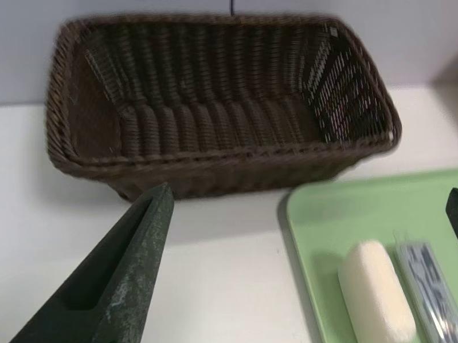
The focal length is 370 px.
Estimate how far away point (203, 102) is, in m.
0.45
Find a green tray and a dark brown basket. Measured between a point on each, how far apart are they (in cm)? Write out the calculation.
Green tray: pixel (341, 212), depth: about 39.3 cm
Dark brown basket: pixel (219, 105), depth: about 44.7 cm
Difference across the image: about 19.0 cm
Depth difference = 44.7 - 39.3 = 5.4 cm
Straight-line distance = sqrt(difference across the image^2 + depth difference^2) = sqrt(19.0^2 + 5.4^2) = 19.8 cm
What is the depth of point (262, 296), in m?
0.33
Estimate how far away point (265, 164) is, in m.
0.30
